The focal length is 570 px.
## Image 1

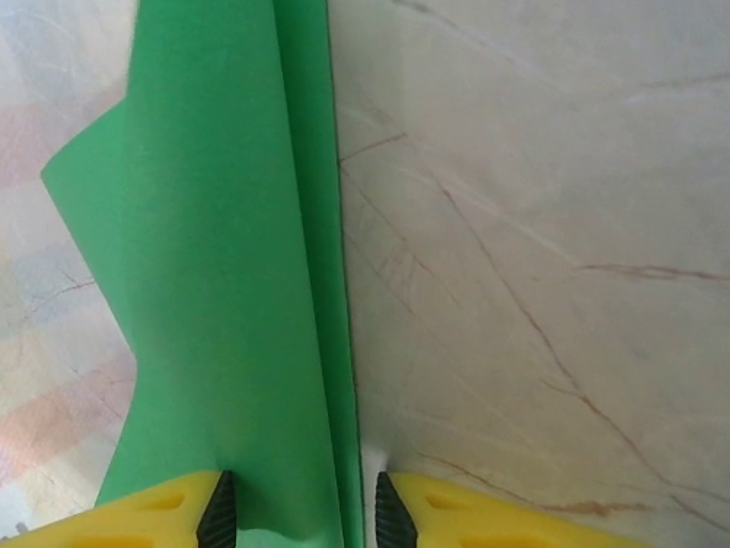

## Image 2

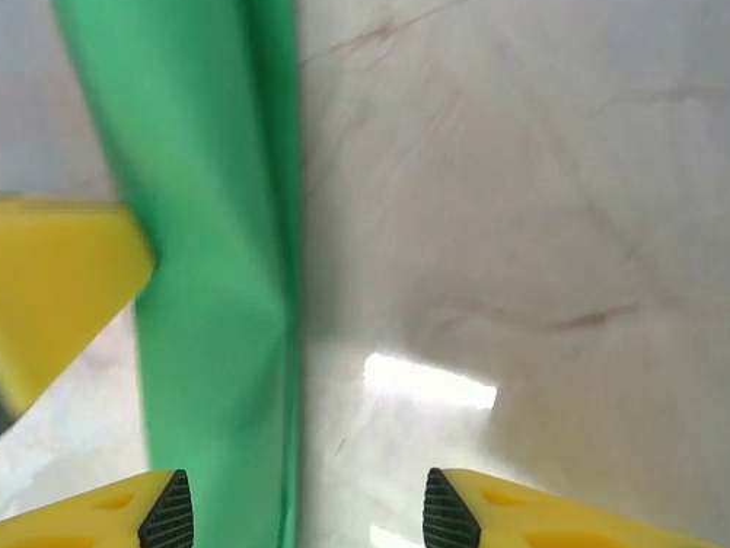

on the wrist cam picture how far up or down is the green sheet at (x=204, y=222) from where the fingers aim 34mm up in the tool frame.
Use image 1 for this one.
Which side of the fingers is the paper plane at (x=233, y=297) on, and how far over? About 10mm left.
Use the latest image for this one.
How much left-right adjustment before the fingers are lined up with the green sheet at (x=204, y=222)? Something like 20mm left.
